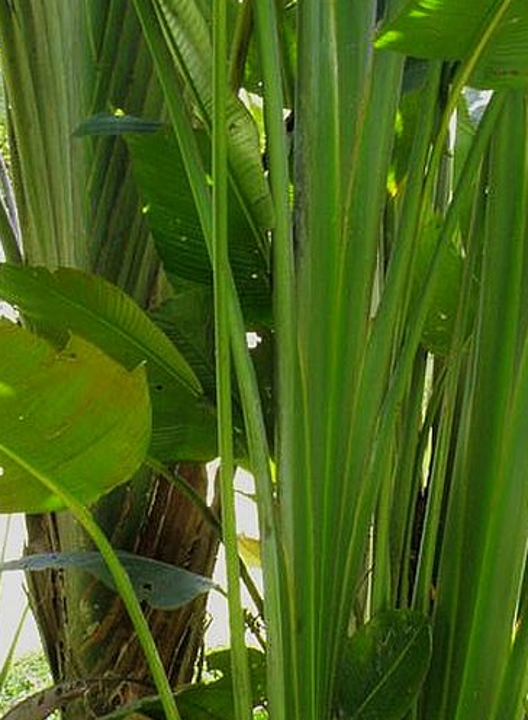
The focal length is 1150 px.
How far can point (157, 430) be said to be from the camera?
1.22m

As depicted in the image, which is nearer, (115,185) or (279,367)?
(279,367)

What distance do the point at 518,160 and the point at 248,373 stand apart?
0.36m

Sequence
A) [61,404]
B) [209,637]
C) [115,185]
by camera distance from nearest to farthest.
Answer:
[61,404]
[115,185]
[209,637]

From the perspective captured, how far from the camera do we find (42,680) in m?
2.79

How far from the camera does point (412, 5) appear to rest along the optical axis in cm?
97

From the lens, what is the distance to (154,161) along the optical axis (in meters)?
1.22

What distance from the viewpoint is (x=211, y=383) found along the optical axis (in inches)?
49.2

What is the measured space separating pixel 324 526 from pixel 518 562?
198mm

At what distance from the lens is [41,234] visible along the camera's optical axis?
146 cm

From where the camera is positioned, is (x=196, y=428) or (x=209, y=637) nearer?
(x=196, y=428)

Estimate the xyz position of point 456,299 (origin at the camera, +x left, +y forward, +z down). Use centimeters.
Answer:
(-22, 129, -7)

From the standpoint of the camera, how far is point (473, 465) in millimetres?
1164

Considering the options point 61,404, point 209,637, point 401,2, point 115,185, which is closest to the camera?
point 61,404

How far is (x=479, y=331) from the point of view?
1178 mm

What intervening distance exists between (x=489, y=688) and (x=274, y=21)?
2.21ft

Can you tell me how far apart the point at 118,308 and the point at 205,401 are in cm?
15

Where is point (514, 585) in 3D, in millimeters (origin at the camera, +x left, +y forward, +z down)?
(-246, 1105, 221)

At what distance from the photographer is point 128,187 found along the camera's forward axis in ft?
4.75

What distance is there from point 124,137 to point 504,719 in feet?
2.42

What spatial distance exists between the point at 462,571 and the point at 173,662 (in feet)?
1.63

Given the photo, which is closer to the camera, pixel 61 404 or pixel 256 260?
pixel 61 404

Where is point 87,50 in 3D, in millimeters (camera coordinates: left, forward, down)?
(214, 1440, -376)
